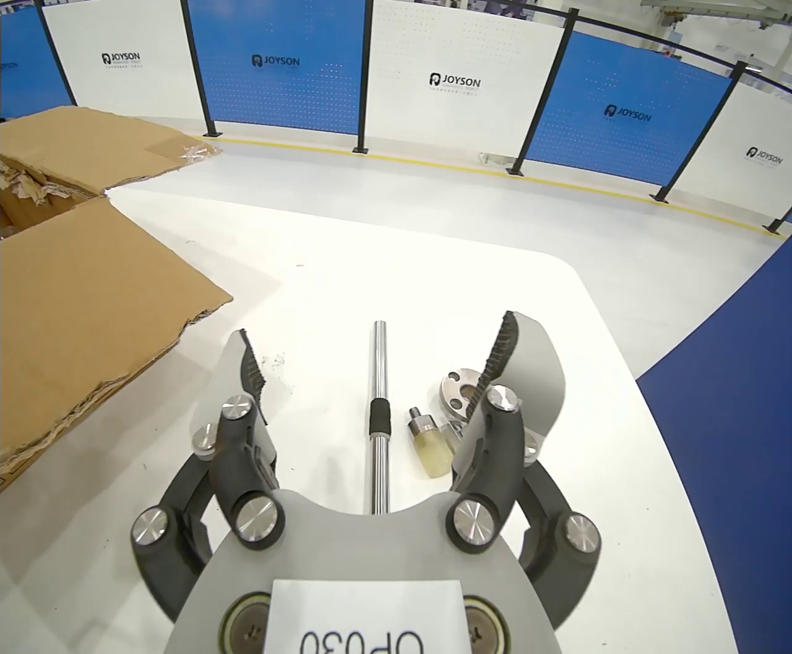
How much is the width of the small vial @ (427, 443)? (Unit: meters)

0.026

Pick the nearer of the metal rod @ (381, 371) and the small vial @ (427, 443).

small vial

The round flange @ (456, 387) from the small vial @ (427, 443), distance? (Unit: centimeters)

6.2

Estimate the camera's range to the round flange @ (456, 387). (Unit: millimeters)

285

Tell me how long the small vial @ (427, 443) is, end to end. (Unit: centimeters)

6.2

